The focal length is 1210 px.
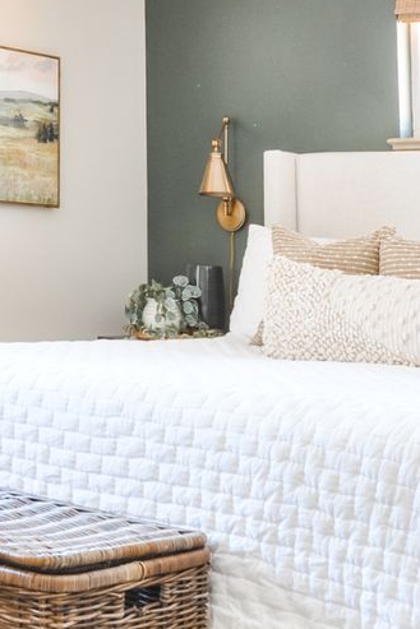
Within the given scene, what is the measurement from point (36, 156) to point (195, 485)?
292 cm

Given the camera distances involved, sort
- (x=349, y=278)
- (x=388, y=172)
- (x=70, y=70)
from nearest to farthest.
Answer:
1. (x=349, y=278)
2. (x=388, y=172)
3. (x=70, y=70)

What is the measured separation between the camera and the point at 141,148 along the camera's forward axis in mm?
5637

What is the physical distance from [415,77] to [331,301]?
191cm

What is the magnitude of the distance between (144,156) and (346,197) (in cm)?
142

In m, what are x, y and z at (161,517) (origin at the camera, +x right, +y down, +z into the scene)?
(-0.10, 0.41, 2.46)

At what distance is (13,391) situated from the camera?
2.79 metres

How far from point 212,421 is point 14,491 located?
59cm

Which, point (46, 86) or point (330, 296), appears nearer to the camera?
point (330, 296)

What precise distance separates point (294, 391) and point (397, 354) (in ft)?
2.67

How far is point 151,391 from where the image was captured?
2.56 metres

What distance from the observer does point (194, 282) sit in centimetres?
538

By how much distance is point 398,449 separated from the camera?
2.14 meters

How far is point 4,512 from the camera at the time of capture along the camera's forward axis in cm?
251

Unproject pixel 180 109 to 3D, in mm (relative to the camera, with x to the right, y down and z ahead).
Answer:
(-135, -945, 5539)

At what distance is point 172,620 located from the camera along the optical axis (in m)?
2.27

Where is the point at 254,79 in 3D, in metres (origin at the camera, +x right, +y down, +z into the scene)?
(0.20, -1.04, 5.34)

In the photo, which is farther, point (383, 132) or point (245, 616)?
point (383, 132)

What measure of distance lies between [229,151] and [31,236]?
981mm

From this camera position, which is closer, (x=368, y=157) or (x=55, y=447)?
(x=55, y=447)

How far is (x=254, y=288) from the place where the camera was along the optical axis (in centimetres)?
409

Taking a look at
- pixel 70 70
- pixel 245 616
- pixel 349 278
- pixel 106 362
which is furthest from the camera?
pixel 70 70

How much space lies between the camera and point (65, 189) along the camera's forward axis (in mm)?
5250
